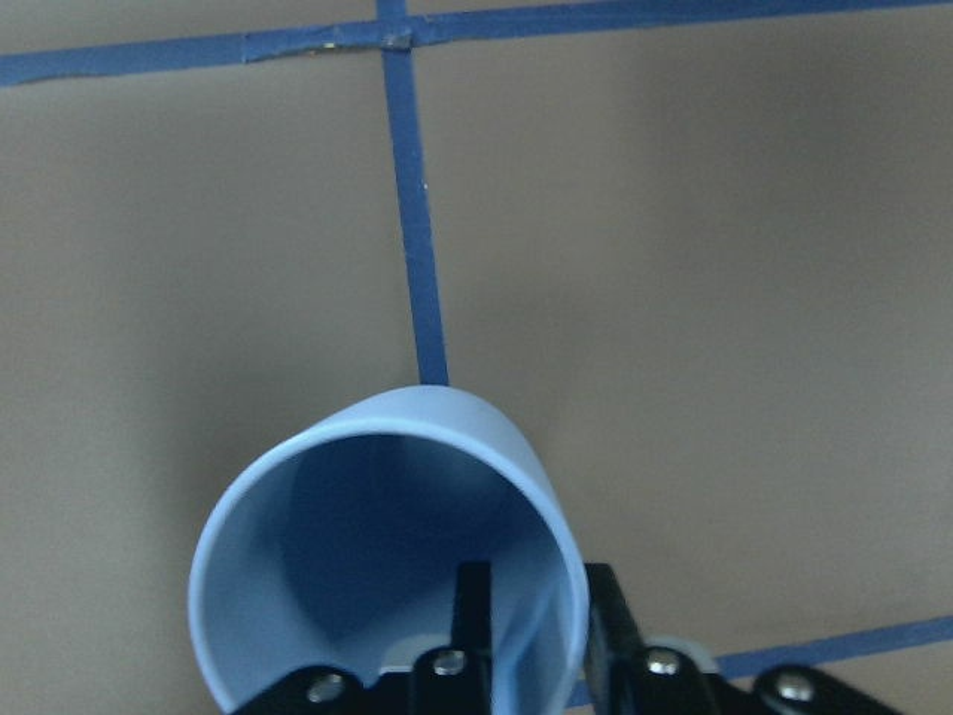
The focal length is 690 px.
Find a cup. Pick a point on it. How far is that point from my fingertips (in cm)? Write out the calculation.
Where the fingertips would meet: pixel (534, 608), depth ≈ 16.0 cm
Cup: pixel (332, 547), depth ≈ 19.6 cm
Ahead = object depth − fingertip depth = 19.6 − 16.0 = 3.6 cm
Right of the fingertips ≈ -5.4 cm
Down from the fingertips ≈ -0.4 cm
Straight-line distance = √(ahead² + right² + down²) = √(3.6² + (-5.4)² + (-0.4)²) = 6.5 cm
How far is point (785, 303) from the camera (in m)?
0.250
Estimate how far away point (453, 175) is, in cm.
23.6
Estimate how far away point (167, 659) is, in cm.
23.9
